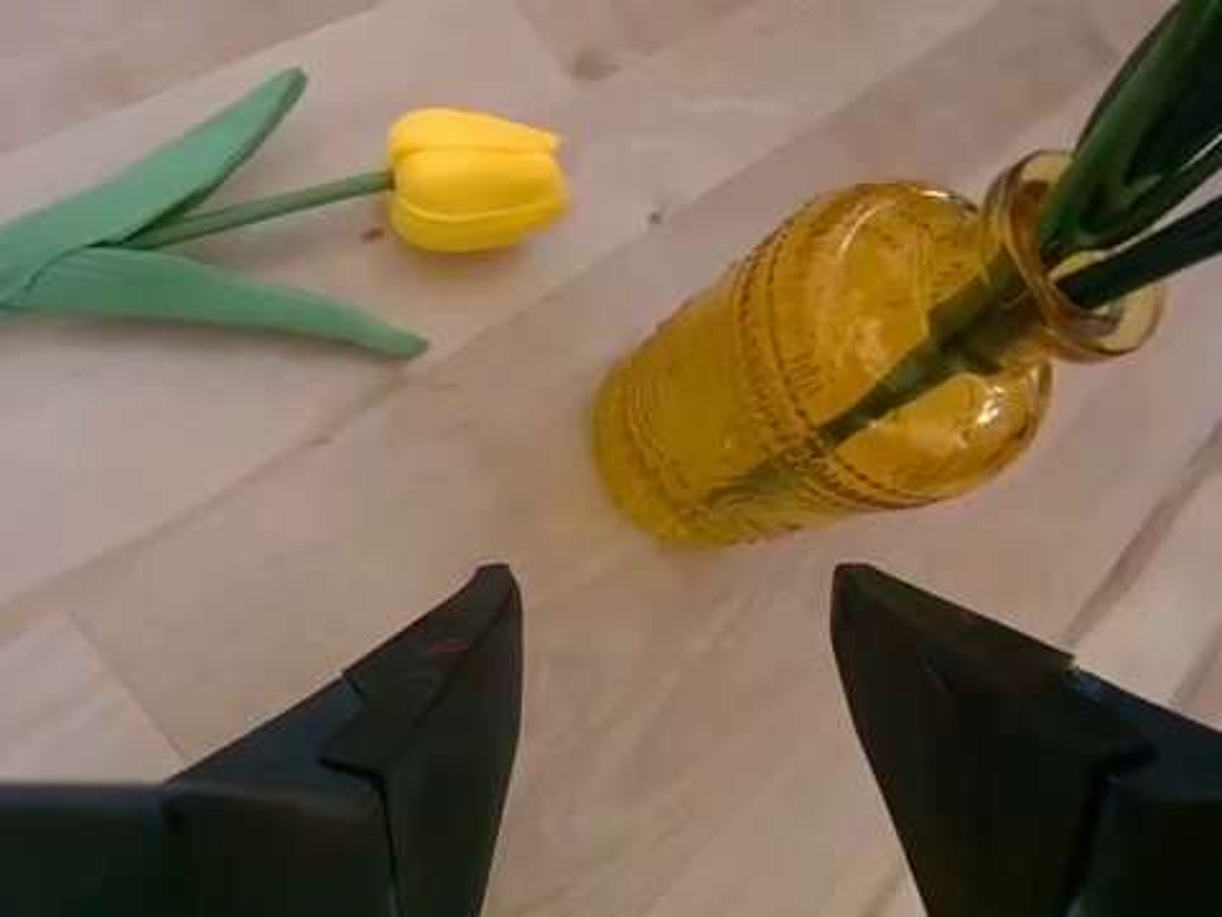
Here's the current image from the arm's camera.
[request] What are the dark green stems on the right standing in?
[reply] A yellow glass vase.
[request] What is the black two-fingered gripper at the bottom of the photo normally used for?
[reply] Grasping and holding objects.
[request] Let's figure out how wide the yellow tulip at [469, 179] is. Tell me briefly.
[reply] The span of the yellow tulip at [469, 179] from edge to edge is 0.043 m.
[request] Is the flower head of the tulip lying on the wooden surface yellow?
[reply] Yes, it is yellow.
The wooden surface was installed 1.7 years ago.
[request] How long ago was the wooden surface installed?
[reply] 1.7 years ago.
